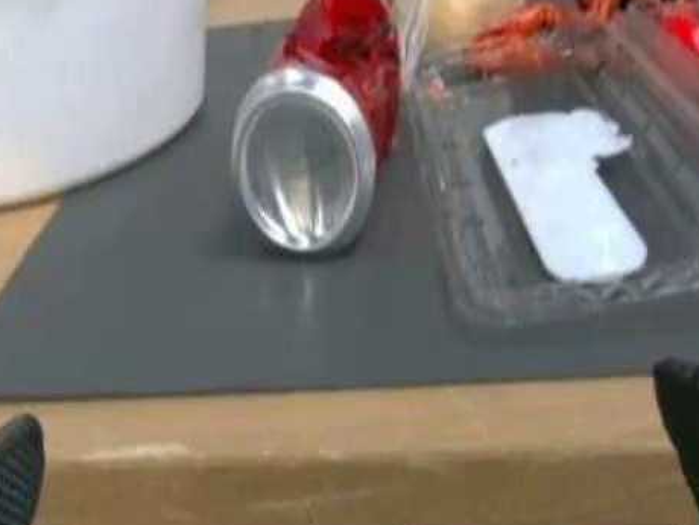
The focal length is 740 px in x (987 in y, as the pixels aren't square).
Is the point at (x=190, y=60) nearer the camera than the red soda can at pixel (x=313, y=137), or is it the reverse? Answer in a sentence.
The red soda can at pixel (x=313, y=137) sits closer.

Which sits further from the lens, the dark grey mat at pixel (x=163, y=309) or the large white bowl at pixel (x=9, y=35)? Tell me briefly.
Farther: the large white bowl

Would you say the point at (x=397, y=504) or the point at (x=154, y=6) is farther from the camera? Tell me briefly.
The point at (x=154, y=6).

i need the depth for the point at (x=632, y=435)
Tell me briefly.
Close to 208 mm.

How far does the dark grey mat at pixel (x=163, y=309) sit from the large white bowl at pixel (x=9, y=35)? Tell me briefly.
roughly 128 mm

